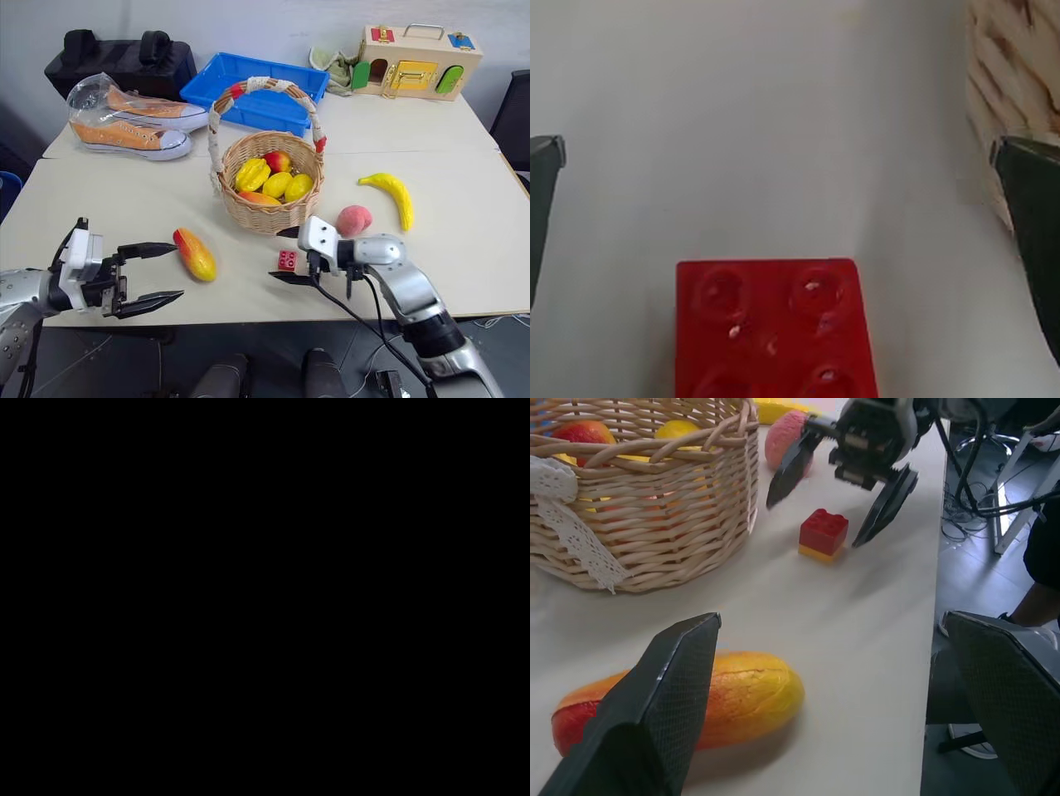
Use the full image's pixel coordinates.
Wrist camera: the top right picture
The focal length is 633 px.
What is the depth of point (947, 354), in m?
0.132
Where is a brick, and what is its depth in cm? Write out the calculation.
Location: (778, 368)
Edge pixels: (675, 372), (874, 367)
Size in the image = √((874 − 675)² + (372 − 367)²) = 199 px
Physical size ≈ 3.2 cm
Distance from the camera = focal length × physical size / size in the image = 633 × 3.2 / 199 = 10.2 cm
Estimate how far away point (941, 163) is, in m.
0.164
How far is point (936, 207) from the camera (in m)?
0.156
